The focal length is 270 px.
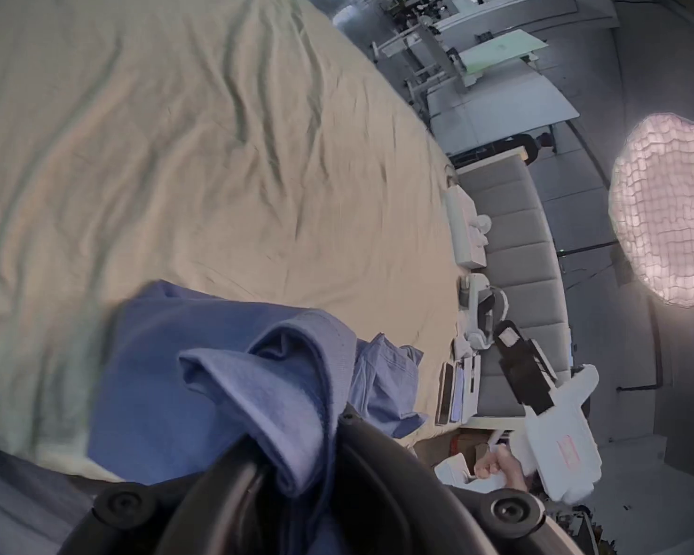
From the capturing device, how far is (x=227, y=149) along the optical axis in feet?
0.877

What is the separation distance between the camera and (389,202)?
0.553m

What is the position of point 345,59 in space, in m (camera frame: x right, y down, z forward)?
(0.008, -0.613, 0.589)

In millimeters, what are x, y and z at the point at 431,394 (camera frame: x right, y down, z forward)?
(196, 264, 554)

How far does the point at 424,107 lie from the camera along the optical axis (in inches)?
126.89

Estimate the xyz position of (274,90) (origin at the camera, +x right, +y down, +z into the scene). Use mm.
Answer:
(-109, -297, 346)

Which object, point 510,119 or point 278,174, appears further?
point 510,119

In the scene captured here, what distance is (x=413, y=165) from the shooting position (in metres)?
0.741

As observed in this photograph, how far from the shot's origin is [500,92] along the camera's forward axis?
2.505m

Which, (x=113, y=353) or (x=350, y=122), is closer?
(x=113, y=353)

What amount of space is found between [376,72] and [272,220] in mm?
823

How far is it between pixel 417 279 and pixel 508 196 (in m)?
0.777

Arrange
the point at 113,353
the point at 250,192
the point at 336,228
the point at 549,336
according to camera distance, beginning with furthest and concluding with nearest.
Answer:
1. the point at 549,336
2. the point at 336,228
3. the point at 250,192
4. the point at 113,353

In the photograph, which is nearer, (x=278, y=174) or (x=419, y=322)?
(x=278, y=174)

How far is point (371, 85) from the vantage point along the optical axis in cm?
67.1

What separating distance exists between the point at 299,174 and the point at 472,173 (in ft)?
3.711

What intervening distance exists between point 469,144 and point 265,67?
9.461 ft

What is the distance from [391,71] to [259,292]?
3.659 metres

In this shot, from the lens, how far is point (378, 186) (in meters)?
0.532

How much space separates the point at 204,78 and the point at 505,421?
1121mm

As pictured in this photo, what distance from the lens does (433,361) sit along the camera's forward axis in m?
0.585

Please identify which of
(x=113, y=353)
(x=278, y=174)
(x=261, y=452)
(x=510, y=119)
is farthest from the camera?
(x=510, y=119)

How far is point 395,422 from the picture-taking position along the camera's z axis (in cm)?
34.1
